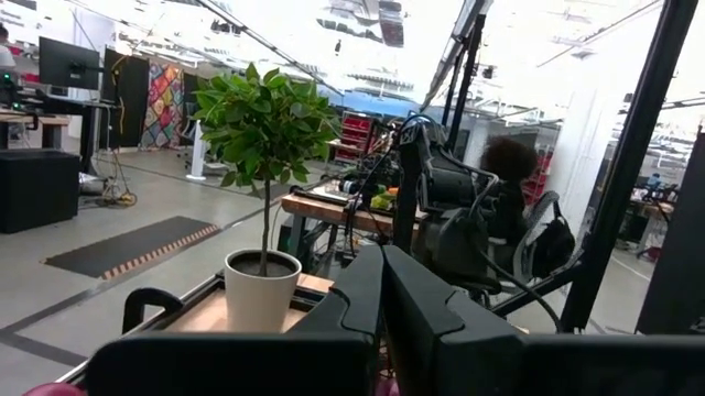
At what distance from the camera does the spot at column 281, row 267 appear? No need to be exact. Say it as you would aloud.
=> six hundred sixty-seven millimetres
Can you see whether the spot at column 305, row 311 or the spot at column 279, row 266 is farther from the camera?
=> the spot at column 305, row 311
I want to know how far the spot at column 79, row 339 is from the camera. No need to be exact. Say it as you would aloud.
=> one thousand seven hundred forty-four millimetres
